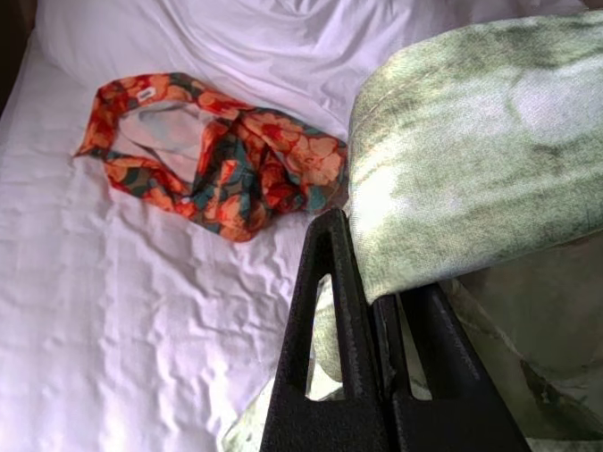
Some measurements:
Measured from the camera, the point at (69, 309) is 770 mm away.
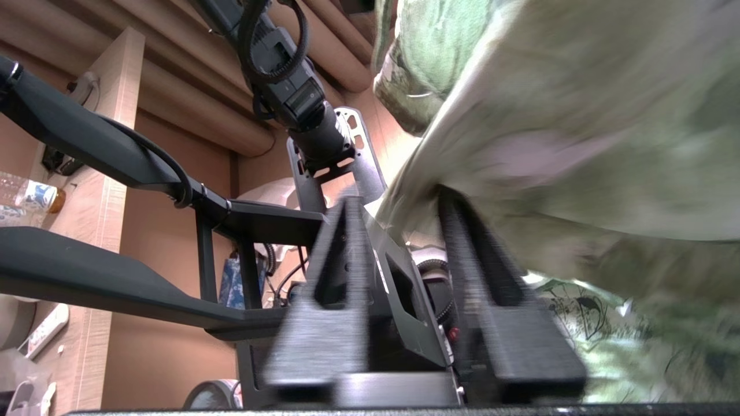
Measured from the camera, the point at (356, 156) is 656 mm away.
